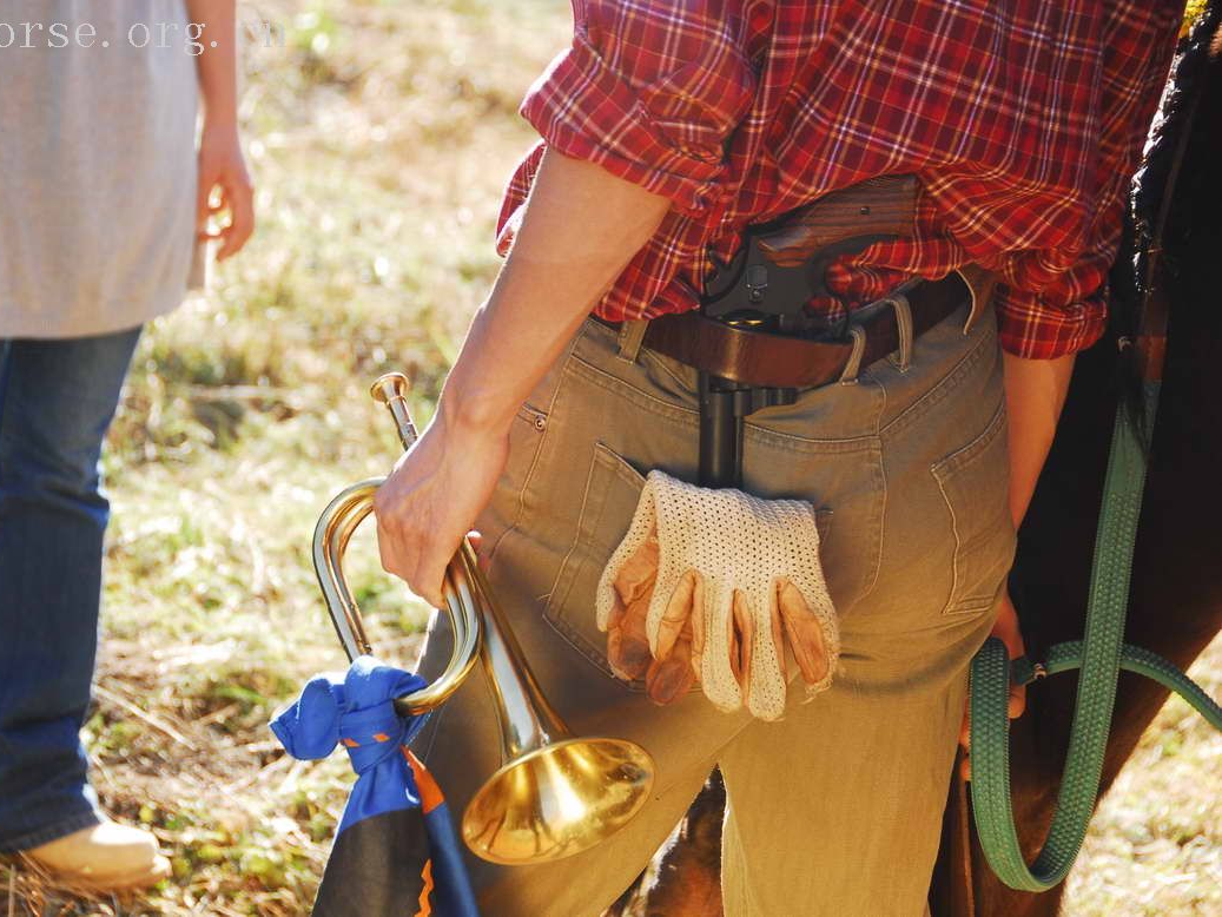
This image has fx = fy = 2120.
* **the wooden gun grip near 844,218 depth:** 151.6 centimeters
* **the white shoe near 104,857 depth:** 235.6 centimeters
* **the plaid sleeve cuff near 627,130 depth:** 138.7 centimeters
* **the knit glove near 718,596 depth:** 152.6 centimeters
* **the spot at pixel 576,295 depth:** 143.2 centimeters
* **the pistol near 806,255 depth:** 152.7 centimeters
